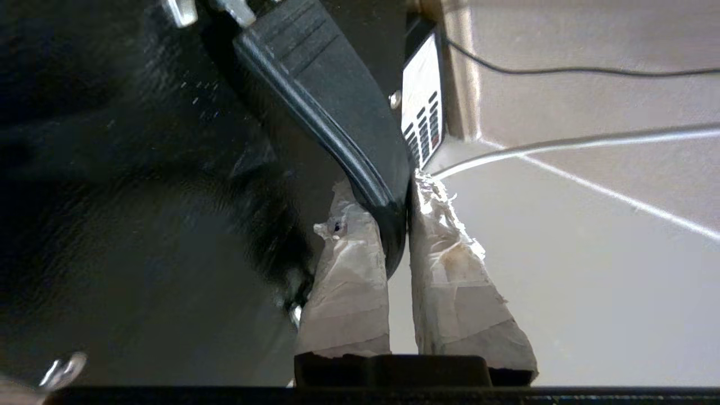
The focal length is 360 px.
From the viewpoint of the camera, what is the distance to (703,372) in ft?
1.14

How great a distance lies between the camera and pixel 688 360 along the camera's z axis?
35.4 cm

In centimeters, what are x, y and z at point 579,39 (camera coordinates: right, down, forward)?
(16.1, -12.3, 26.7)

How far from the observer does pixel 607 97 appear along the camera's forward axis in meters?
0.30

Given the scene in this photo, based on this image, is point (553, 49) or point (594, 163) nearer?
point (553, 49)

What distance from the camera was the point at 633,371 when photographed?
36.4cm

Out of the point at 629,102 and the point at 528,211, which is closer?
the point at 629,102

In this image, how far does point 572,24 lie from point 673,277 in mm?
300

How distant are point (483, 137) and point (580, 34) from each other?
199 millimetres

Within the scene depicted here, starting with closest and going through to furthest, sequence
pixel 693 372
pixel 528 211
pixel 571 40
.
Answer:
pixel 571 40 < pixel 693 372 < pixel 528 211

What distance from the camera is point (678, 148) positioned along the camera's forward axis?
0.30m

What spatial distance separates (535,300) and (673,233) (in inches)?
6.48

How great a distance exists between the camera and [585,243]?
0.42 meters

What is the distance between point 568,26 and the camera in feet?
0.86

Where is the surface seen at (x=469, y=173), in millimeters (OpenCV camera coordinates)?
(150, -44, 507)

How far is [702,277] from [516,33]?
32.4cm

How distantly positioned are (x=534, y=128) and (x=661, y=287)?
0.707ft

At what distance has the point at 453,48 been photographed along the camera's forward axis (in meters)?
0.35

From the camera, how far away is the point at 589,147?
1.203 feet

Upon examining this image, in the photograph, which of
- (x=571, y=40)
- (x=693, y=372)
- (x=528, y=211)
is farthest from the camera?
(x=528, y=211)

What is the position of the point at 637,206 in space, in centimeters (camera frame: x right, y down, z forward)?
(31.3, 0.1, 40.9)

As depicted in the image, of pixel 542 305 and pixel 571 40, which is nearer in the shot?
pixel 571 40

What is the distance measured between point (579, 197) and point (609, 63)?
214mm
